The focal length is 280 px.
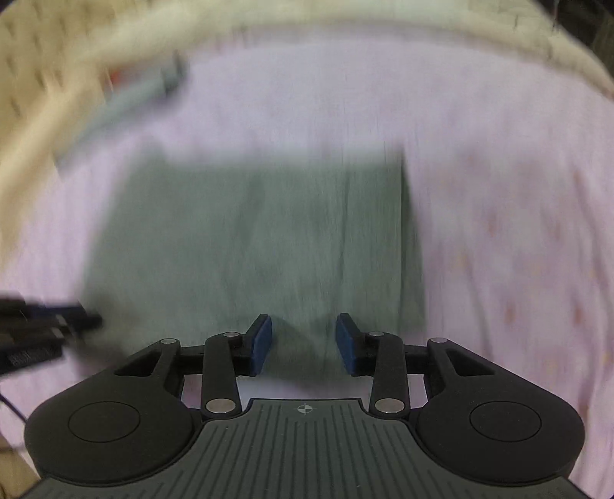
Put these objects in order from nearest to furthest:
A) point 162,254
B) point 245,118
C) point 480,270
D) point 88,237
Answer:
point 480,270 → point 162,254 → point 88,237 → point 245,118

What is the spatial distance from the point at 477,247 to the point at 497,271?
0.027m

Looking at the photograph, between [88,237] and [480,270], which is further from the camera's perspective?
[88,237]

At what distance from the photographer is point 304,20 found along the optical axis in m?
0.498

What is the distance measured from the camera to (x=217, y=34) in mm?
545

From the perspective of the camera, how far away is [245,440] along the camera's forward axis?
4.8 cm

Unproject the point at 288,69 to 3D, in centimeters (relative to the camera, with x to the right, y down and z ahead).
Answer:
(-2.4, -31.8, 40.2)

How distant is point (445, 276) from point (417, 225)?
50 mm

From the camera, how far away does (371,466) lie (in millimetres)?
41

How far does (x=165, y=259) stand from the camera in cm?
23.2

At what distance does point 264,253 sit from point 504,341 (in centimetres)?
19.0

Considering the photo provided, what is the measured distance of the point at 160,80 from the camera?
423 millimetres

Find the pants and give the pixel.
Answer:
(261,230)

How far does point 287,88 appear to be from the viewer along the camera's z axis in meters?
0.365

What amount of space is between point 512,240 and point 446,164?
101 millimetres

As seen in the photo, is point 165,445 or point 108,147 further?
point 108,147

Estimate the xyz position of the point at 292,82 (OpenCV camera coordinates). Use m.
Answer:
(-0.016, -0.268, 0.374)

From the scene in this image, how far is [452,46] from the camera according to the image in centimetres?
40.2
